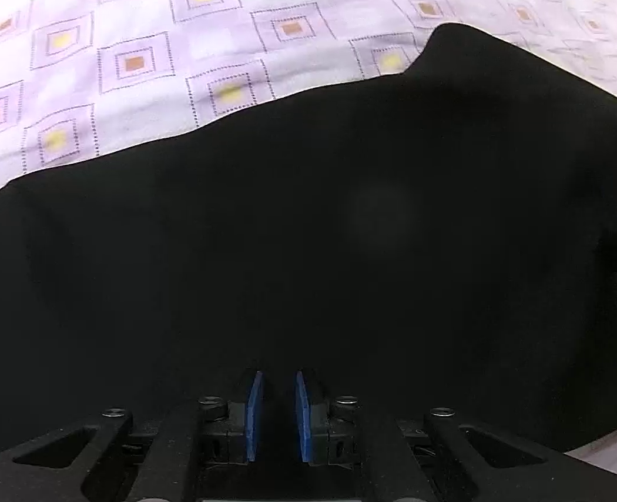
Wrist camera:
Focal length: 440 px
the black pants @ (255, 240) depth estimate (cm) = 15.8
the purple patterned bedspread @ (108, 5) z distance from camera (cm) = 21.3
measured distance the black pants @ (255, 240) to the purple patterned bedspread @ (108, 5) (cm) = 18.3
